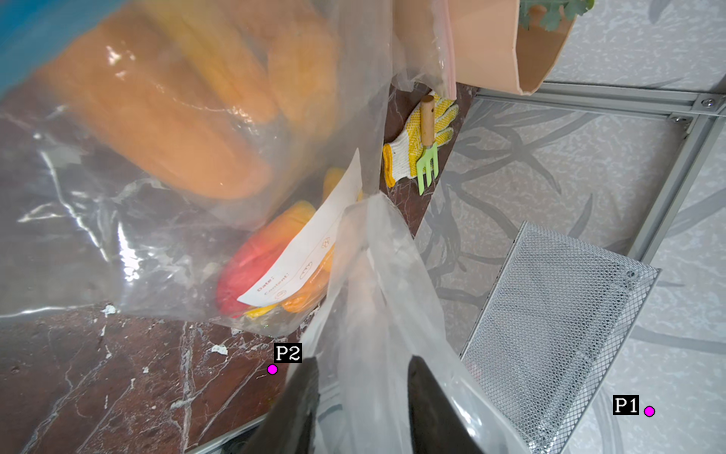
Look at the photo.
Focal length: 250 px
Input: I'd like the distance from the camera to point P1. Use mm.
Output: 422 mm
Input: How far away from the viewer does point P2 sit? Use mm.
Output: 407 mm
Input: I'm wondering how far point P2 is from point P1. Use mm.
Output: 626 mm
